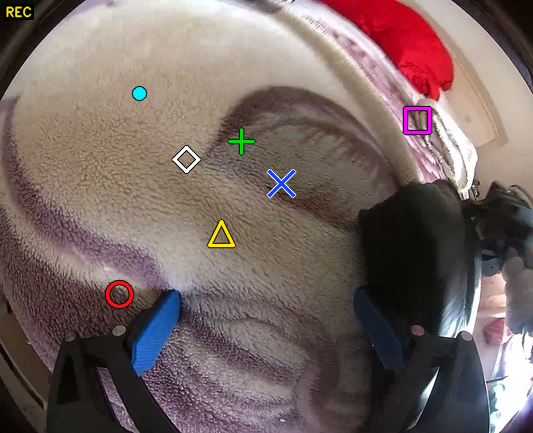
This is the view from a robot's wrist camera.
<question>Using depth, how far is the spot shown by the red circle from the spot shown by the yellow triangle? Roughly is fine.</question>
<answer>~7 cm</answer>
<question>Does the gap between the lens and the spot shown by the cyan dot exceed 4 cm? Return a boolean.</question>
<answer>true</answer>
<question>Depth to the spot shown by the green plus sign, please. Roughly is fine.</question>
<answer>Looks like 13 cm.</answer>
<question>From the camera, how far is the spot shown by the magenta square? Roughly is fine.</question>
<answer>About 35 cm from the camera.</answer>
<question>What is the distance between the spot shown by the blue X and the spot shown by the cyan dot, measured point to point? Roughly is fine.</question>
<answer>About 12 cm apart.</answer>
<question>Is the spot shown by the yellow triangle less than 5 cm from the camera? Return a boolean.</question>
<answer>false</answer>
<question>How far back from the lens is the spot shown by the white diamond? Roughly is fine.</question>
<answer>I'd estimate 11 cm.</answer>
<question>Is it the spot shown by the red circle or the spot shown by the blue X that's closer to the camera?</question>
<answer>The spot shown by the red circle sits closer.</answer>
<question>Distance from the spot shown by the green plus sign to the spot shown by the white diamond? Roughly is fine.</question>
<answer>4 cm</answer>
